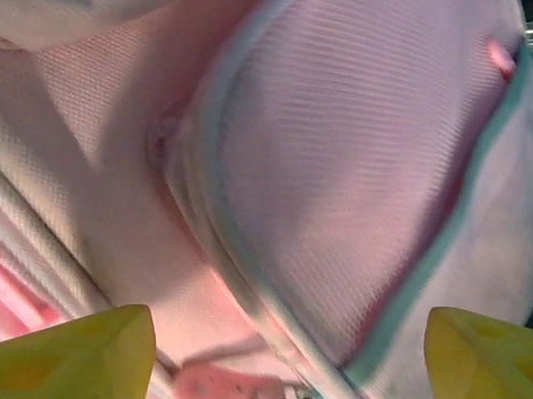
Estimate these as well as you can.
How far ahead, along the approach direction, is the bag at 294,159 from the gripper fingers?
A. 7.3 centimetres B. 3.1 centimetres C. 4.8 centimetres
B.
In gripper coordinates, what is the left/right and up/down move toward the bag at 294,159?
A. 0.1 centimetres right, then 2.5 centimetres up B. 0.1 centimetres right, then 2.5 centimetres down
A.
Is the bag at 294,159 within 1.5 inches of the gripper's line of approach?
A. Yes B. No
A.
